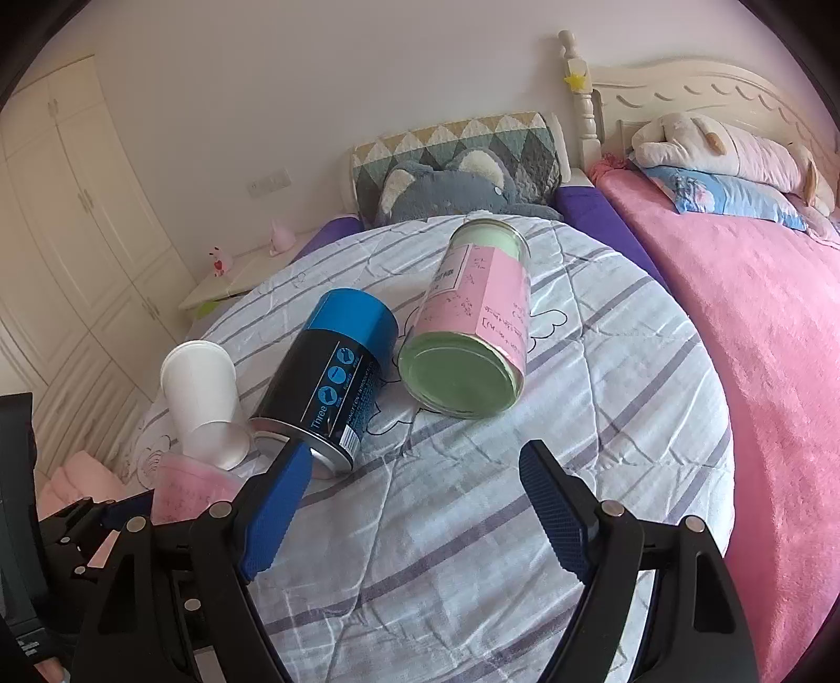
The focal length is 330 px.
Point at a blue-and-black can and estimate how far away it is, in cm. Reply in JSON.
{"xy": [319, 399], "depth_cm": 16.0}
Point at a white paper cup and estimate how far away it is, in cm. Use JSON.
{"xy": [197, 373], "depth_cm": 20.8}
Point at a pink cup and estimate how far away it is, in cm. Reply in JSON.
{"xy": [190, 485], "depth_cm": 13.8}
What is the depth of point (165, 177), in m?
1.209
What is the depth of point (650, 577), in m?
0.091
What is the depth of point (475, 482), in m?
0.155
